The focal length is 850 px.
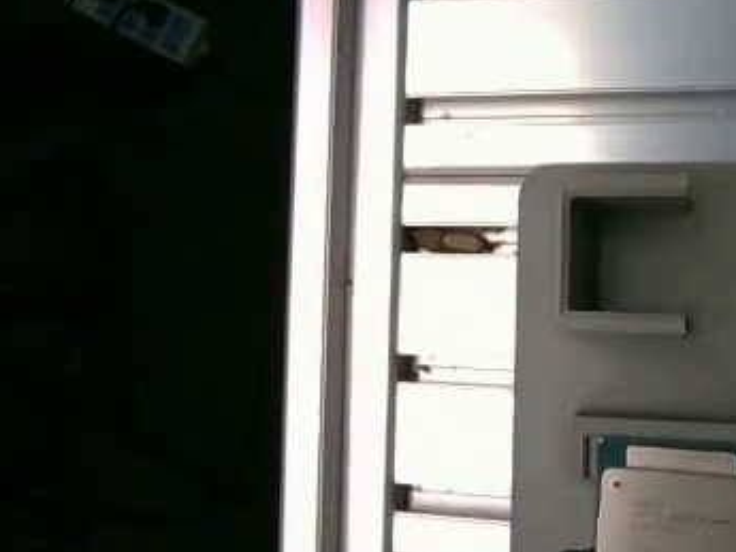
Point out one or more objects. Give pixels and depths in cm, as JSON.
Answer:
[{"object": "cpu", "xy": [683, 544], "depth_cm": 21.1}]

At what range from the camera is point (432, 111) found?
264mm

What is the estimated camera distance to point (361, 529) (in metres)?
0.264

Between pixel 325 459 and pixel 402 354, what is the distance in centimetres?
4.1

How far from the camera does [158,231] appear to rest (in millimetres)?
1210

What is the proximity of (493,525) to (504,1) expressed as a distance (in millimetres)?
159

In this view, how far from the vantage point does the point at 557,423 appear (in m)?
0.238

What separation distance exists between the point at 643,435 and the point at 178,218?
1.043 m

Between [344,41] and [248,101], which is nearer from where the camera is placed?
[344,41]

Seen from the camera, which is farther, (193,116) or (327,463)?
(193,116)

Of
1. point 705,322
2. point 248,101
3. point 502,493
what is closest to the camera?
point 705,322

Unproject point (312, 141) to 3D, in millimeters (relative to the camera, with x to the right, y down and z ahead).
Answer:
(-17, -43, 273)

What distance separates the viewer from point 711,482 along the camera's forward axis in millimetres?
211

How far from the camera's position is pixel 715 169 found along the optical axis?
0.227 metres

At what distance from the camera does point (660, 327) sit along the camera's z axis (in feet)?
0.635

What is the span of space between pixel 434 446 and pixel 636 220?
0.091m

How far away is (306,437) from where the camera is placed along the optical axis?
0.884 feet

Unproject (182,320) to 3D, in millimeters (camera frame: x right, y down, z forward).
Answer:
(-251, 62, 1194)
